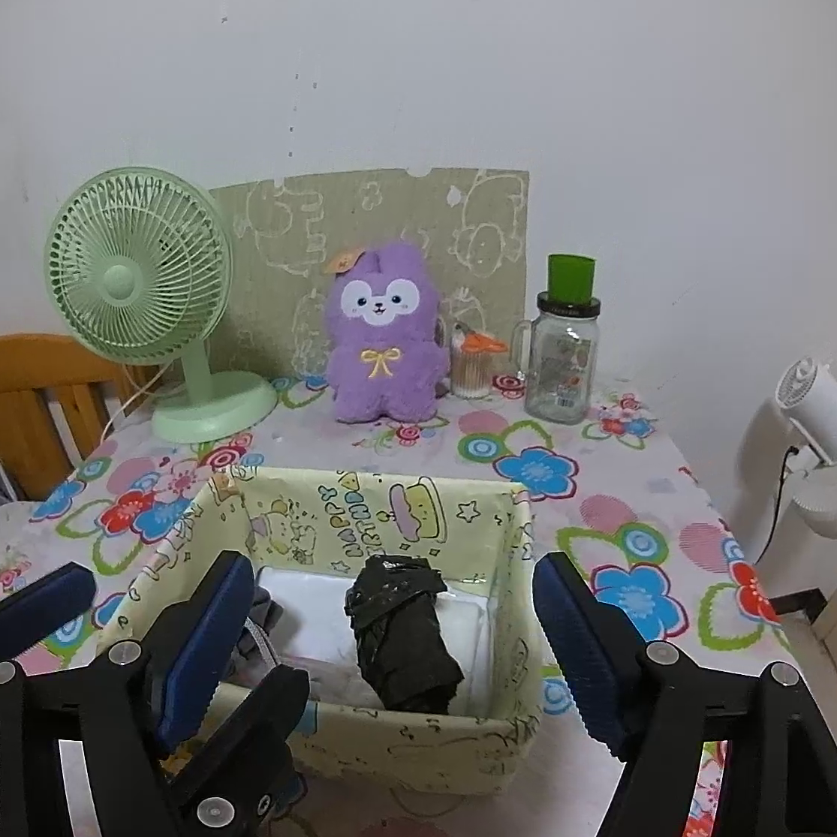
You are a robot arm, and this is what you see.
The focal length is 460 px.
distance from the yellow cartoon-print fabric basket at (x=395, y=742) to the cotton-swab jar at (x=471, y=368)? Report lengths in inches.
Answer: 18.1
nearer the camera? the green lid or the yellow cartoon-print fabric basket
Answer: yellow cartoon-print fabric basket
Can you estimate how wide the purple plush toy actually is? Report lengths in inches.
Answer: 5.2
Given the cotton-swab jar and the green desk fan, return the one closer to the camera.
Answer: green desk fan
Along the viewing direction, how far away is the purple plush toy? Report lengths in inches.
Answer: 19.7
